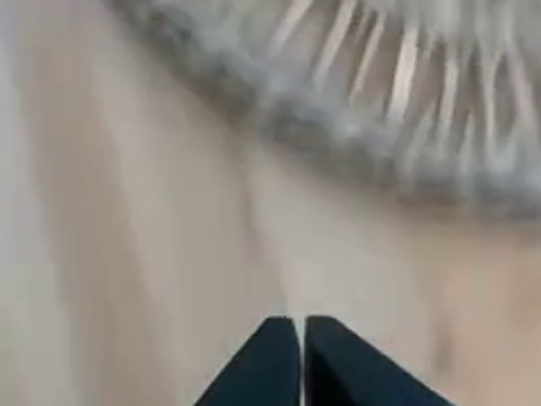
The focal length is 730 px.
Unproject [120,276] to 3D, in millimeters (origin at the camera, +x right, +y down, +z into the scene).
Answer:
(-47, 23, 232)

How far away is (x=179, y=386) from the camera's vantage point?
0.731 feet

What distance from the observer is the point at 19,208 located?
0.775ft

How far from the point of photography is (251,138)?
0.826 feet

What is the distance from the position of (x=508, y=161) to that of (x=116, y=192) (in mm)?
133

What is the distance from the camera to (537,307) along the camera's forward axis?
0.243m

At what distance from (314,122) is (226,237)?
0.050 m

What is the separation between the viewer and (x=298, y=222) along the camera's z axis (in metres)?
0.244

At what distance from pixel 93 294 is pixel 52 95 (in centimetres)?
7.0

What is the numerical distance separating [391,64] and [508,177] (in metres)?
0.056

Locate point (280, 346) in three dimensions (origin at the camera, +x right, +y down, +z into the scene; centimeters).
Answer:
(0.1, 1.8, 9.4)

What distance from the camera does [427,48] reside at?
0.269 m

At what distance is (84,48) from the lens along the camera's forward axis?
0.843 ft

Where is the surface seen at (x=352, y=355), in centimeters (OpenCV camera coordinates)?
(1.0, 1.9, 9.1)

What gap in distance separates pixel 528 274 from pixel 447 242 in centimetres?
2.9

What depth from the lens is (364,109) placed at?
0.258 meters

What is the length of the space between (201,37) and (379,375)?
0.192m

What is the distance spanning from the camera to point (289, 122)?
0.254m
